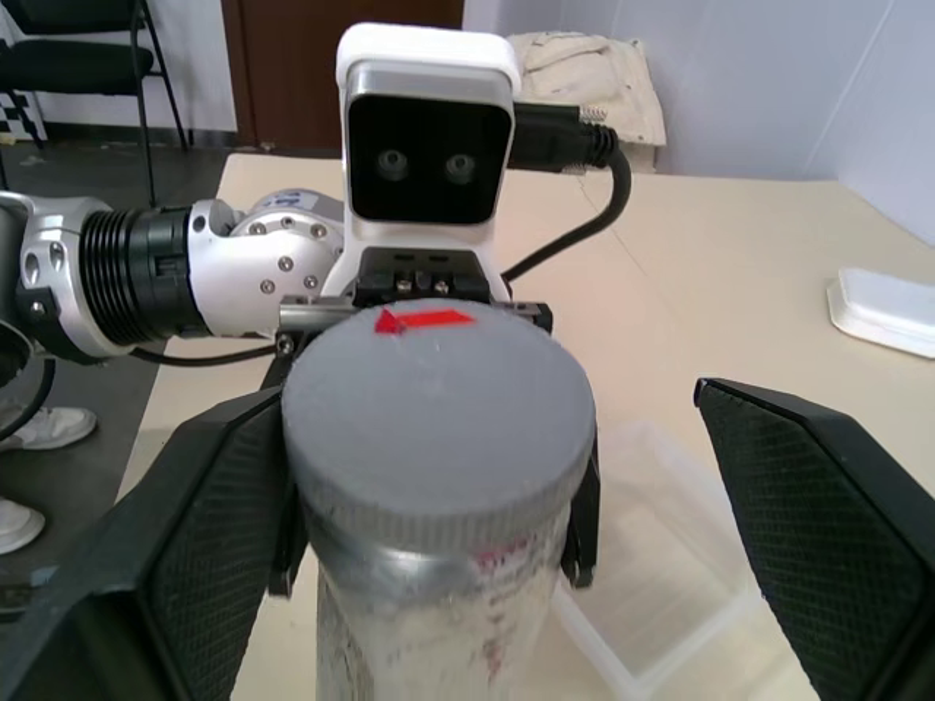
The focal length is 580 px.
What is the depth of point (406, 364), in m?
0.10
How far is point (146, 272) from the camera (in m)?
0.23
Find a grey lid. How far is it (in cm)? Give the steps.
Location: (440, 438)
Edges: (284, 425), (593, 425)
Apparent size = 593 - 284 = 309 px
Real size ~ 4.6 cm
Distance = focal length * real size / apparent size = 580 * 4.6 / 309 = 8.6 cm
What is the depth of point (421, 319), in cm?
10.6
